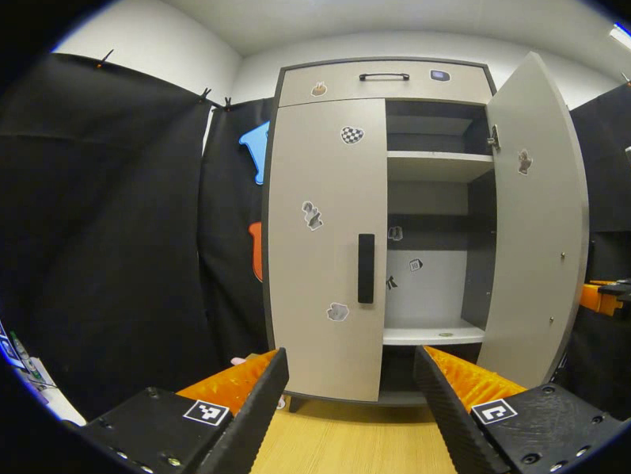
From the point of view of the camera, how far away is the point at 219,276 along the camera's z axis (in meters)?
1.089

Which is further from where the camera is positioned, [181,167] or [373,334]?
[181,167]

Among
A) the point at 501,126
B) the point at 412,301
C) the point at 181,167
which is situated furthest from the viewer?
the point at 181,167

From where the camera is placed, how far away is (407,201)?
0.685m

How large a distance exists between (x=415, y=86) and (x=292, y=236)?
0.456 meters

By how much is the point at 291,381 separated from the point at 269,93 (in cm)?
167.5

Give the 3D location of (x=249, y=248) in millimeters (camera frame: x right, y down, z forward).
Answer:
(-280, 54, 1048)

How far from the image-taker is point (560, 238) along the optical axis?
0.202 m

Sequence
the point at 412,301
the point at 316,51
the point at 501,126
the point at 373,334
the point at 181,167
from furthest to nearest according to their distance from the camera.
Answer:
the point at 316,51 → the point at 181,167 → the point at 412,301 → the point at 373,334 → the point at 501,126

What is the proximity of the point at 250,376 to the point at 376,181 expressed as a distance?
1.413ft

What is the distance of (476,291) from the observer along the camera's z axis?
1.755 ft

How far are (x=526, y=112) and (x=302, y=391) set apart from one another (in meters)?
0.804

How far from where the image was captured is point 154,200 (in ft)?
2.755

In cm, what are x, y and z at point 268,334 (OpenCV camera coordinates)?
(-11.3, 25.0, 53.4)

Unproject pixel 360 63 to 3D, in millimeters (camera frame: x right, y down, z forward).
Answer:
(84, -462, 457)

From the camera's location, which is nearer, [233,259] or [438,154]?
[438,154]

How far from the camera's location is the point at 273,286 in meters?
0.523

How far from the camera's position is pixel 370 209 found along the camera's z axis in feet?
1.525

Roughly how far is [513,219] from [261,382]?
450 millimetres

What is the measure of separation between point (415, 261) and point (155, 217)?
0.949 meters

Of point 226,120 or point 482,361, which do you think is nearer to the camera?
point 482,361

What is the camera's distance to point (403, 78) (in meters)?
0.433

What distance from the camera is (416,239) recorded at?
686mm
